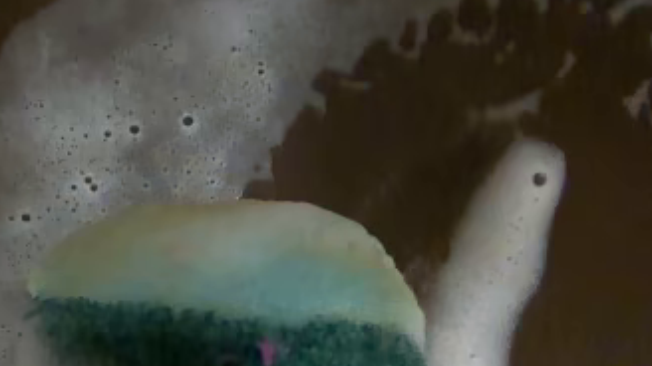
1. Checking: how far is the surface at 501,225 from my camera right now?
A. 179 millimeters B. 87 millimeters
A. 179 millimeters
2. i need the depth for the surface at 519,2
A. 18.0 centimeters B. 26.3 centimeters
A. 18.0 centimeters
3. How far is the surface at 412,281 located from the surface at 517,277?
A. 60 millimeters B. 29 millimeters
B. 29 millimeters
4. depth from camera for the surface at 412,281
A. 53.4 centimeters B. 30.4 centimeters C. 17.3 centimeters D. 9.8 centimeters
C. 17.3 centimeters
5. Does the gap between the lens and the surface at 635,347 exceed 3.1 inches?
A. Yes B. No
A. Yes
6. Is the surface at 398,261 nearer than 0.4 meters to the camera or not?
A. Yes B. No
A. Yes
